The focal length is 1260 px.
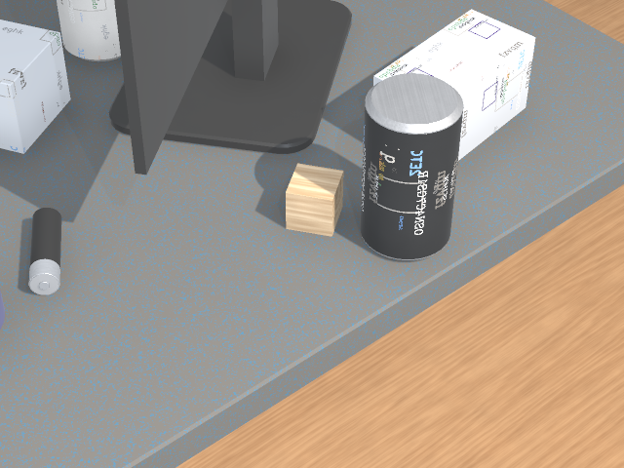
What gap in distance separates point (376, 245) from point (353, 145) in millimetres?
130

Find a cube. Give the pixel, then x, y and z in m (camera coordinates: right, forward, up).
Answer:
(314, 199), at (0.002, 0.899, 0.025)

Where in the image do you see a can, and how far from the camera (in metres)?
(409,165), 0.836 metres

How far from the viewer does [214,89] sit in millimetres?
1038

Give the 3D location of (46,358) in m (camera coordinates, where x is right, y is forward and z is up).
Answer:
(-0.176, 0.830, -0.082)

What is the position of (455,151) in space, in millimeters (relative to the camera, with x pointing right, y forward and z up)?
(97, 849, 56)

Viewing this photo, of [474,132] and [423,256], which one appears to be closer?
[423,256]

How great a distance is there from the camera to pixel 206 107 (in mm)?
1019

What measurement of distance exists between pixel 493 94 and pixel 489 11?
194 mm

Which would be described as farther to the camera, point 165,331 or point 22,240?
point 22,240

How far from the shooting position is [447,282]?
35.52 inches

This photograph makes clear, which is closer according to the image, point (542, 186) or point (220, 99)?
point (542, 186)

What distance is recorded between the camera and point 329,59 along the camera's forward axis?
106.9cm

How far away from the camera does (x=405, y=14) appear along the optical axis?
44.94 inches

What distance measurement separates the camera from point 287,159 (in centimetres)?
98.5

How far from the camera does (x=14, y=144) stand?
38.80 inches

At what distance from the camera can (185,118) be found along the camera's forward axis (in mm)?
1008

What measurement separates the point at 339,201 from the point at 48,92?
0.850ft

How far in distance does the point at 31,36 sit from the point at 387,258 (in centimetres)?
33.9
